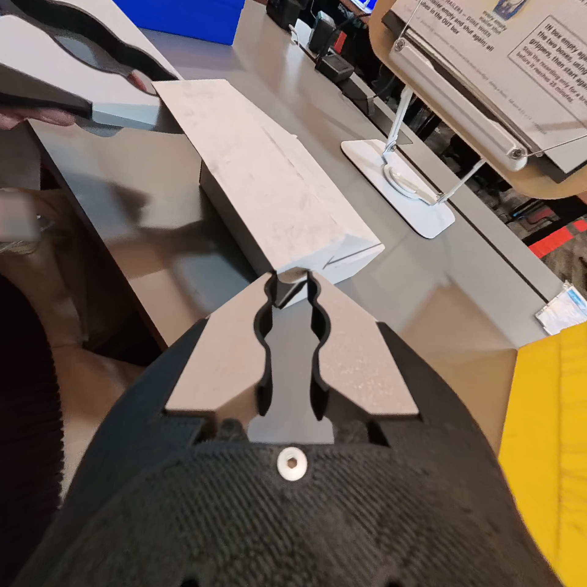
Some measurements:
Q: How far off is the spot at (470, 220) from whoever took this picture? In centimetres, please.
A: I'd say 51.2 centimetres.
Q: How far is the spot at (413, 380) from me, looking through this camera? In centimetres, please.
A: Roughly 7.2 centimetres from the viewpoint.
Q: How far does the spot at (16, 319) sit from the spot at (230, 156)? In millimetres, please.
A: Estimated: 186 millimetres.
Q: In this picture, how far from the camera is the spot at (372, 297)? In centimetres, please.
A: Somewhere near 27.2 centimetres.
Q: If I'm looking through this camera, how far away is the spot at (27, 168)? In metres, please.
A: 0.588 metres from the camera.
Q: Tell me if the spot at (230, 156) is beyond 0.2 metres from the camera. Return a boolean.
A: False
